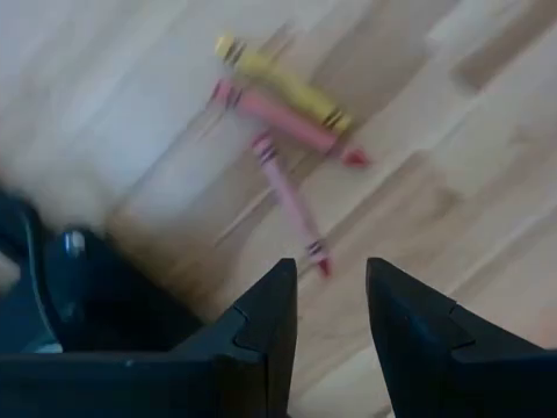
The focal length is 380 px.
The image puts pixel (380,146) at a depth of 21.1 centimeters.
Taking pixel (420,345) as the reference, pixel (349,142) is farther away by 14.2 centimeters.
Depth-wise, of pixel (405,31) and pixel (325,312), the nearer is pixel (405,31).
